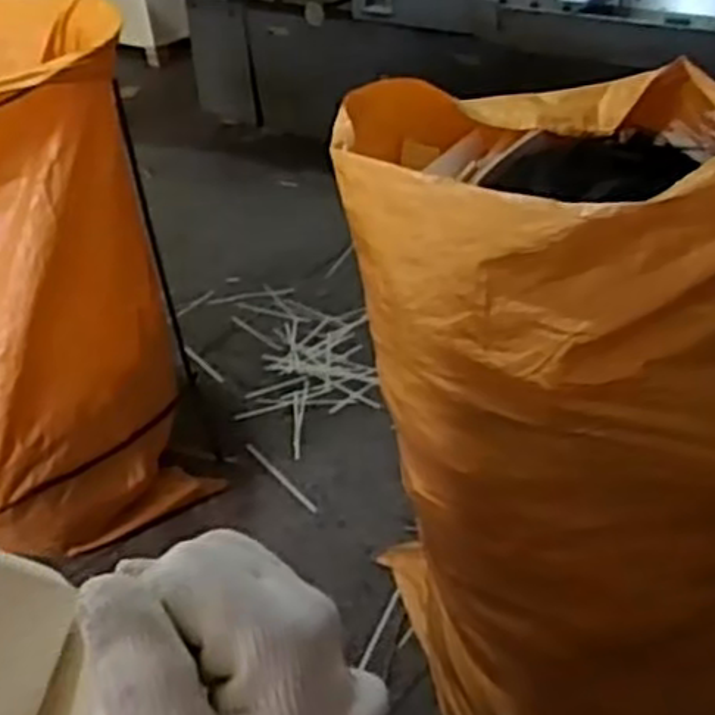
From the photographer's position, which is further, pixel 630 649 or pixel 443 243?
pixel 630 649

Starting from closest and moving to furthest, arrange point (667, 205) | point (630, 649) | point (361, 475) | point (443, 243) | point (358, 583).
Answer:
point (667, 205) < point (443, 243) < point (630, 649) < point (358, 583) < point (361, 475)

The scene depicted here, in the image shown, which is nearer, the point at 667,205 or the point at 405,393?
the point at 667,205

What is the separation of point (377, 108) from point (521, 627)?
2.559ft

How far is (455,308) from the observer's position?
1211 mm

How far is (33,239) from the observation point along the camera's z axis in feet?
5.886

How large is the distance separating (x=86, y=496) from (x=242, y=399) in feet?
1.654

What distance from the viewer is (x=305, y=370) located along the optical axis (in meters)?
2.525

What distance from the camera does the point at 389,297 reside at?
1294 millimetres

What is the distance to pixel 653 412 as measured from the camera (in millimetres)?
1158

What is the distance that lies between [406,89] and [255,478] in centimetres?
101.1

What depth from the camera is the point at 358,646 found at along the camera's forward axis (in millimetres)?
1921

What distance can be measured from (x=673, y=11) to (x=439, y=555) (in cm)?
192.9

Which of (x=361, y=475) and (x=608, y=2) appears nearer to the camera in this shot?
(x=361, y=475)

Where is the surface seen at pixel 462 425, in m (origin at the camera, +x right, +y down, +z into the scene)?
(0.135, 0.084, 1.287)

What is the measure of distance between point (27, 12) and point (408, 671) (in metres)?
1.490

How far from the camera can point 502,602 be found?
4.504ft

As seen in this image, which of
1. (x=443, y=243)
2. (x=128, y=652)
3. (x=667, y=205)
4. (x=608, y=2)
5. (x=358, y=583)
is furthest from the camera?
(x=608, y=2)

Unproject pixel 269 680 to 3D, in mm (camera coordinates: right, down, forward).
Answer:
(-25, 91, 303)

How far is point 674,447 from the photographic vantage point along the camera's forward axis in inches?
45.74

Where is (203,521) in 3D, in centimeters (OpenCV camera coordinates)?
(-32.4, 34.1, 220.9)

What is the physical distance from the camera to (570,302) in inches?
44.85

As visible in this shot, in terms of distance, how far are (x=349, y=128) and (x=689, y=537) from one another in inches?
28.74
